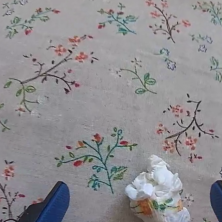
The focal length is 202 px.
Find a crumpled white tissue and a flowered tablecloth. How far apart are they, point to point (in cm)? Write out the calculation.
Crumpled white tissue: at (162, 203), depth ≈ 11.7 cm
Flowered tablecloth: at (89, 55), depth ≈ 15.3 cm
Offset in the image plane ≈ 11.9 cm
Depth offset = 15.3 - 11.7 = 3.6 cm
Total distance = √(offset in the image plane² + depth offset²) = √(11.9² + 3.6²) = 12.4 cm
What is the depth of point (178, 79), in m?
0.17
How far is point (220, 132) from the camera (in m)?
0.17
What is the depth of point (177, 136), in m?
0.16
